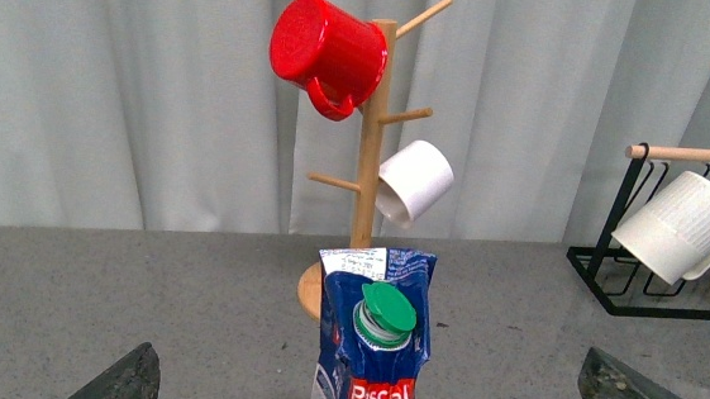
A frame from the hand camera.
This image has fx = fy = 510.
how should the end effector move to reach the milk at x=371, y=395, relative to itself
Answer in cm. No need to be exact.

2 right, 11 down, 11 forward

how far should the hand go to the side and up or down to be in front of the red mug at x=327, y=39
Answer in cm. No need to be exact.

0 left, 3 up

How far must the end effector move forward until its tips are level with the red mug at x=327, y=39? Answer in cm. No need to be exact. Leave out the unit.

33

